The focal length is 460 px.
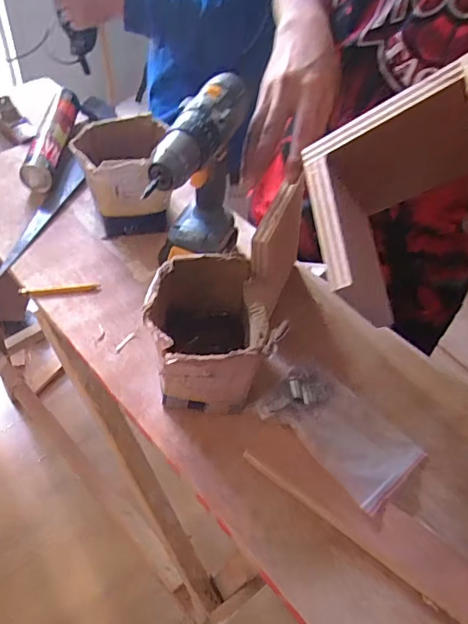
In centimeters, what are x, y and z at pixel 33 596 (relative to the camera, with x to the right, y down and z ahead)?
(-55.3, 78.3, 108.7)

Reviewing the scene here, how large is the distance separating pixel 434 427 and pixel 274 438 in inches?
7.17

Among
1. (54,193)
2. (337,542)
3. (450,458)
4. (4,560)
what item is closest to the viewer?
(337,542)

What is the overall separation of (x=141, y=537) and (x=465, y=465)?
2.028 feet

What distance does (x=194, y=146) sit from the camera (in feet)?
1.504

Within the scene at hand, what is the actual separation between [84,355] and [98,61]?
1.463 metres

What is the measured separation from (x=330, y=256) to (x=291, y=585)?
29.8 cm

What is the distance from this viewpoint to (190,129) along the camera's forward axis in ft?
1.531

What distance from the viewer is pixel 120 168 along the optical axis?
1.986ft

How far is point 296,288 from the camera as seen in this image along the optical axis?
0.643 m

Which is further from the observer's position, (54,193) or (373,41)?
(54,193)

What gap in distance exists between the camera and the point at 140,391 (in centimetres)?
51.4

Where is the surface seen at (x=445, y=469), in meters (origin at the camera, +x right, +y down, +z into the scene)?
(0.217, 0.168, 0.491)

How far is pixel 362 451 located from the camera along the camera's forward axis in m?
0.473

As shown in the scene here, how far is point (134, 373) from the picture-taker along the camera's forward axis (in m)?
0.527

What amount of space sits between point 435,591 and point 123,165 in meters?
0.581

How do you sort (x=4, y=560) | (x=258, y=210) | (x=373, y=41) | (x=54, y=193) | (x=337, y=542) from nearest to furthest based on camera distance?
(x=337, y=542)
(x=373, y=41)
(x=54, y=193)
(x=258, y=210)
(x=4, y=560)

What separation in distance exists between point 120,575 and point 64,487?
1.060 feet

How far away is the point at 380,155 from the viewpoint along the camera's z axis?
1.729ft

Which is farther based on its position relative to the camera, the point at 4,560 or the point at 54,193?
the point at 4,560

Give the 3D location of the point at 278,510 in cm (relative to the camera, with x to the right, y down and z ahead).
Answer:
(4.3, 19.7, 43.5)

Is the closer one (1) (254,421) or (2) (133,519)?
(1) (254,421)

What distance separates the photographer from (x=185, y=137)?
460 mm
